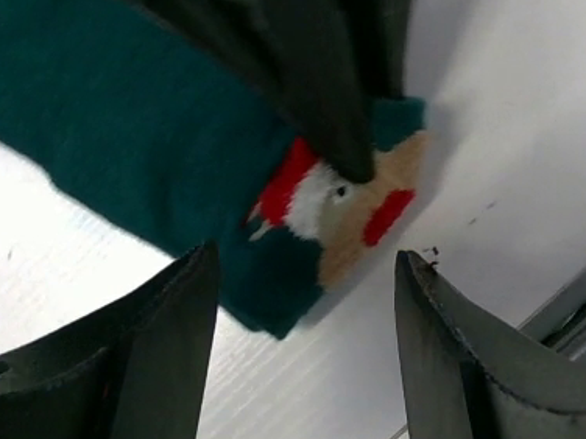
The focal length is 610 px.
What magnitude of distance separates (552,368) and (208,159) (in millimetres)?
139

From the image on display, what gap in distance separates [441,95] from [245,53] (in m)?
0.072

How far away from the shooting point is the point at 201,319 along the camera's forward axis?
0.134 m

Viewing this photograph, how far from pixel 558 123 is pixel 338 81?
0.267 ft

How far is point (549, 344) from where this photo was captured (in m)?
0.187

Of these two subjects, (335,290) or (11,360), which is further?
(335,290)

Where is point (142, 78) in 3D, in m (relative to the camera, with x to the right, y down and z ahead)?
(-0.050, -0.047, 0.205)

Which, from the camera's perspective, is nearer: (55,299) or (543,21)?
(543,21)

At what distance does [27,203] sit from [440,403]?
18.6cm

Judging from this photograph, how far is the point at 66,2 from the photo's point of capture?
217 millimetres

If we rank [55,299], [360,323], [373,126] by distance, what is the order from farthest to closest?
[55,299] > [360,323] > [373,126]

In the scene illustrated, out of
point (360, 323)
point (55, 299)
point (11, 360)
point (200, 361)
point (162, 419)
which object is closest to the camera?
point (11, 360)

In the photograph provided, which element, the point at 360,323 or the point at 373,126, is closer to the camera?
the point at 373,126

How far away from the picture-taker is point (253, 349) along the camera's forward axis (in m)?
0.210

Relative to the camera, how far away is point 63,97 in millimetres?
217

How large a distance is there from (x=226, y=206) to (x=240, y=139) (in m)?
0.022

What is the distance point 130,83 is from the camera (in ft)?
0.678

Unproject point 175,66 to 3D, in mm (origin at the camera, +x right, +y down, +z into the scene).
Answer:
(-39, -51, 203)

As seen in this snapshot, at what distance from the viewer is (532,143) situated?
18.6 centimetres

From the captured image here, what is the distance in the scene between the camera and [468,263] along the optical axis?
7.55 inches

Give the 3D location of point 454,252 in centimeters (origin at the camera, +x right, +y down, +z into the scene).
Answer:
(5.2, 1.1, 19.3)

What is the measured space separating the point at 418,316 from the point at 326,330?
93mm

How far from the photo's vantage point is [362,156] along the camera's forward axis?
16.8 cm
